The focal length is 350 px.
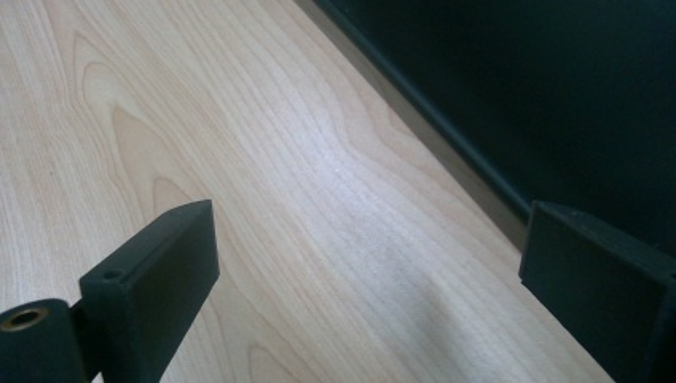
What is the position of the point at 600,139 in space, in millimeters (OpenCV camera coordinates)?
(129, -25, 168)

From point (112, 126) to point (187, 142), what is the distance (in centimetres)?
5.0

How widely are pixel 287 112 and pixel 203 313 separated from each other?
0.115m

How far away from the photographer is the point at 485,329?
15.4cm

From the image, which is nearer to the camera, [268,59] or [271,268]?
[271,268]

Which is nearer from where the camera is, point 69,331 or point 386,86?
point 69,331

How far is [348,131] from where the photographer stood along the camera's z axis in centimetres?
19.5

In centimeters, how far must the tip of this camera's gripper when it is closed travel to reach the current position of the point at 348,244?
6.2

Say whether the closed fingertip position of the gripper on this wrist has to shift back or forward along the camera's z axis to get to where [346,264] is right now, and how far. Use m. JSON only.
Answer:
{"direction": "forward", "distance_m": 0.055}

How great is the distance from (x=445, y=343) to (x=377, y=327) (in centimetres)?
3.1

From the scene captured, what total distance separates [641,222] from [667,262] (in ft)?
0.385

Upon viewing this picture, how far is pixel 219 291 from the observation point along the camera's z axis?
0.165 metres

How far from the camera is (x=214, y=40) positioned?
226mm

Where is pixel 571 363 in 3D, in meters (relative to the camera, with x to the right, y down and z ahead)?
(0.100, 0.074, 0.147)

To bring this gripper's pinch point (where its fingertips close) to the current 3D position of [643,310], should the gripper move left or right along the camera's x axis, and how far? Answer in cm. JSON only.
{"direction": "right", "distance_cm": 4.7}

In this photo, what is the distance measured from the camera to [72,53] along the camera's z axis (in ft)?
0.763

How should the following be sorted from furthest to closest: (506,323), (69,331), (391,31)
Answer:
(391,31) > (506,323) > (69,331)

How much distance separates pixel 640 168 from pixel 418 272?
0.115 m

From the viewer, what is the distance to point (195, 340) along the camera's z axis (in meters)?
0.156

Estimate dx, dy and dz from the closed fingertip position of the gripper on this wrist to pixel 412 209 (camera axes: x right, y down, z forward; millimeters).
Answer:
(29, 3, 64)

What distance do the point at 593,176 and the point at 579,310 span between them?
0.375 feet

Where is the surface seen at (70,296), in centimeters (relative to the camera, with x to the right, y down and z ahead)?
(-12.9, 5.1, 16.7)

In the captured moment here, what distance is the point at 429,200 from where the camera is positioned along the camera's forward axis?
17.8cm

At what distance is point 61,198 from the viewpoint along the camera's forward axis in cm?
18.9

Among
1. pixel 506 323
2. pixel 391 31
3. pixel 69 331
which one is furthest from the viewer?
pixel 391 31

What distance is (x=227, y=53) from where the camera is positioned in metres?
0.221

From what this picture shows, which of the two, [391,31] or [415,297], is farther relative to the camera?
[391,31]
